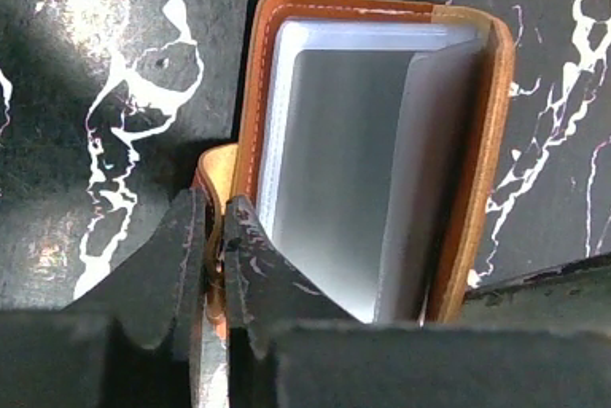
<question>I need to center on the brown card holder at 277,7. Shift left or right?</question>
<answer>right</answer>
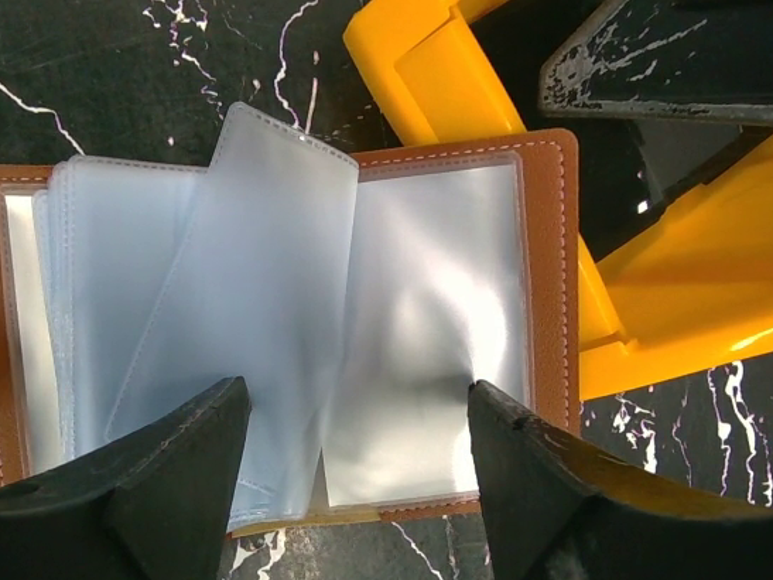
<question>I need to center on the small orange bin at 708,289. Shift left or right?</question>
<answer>right</answer>
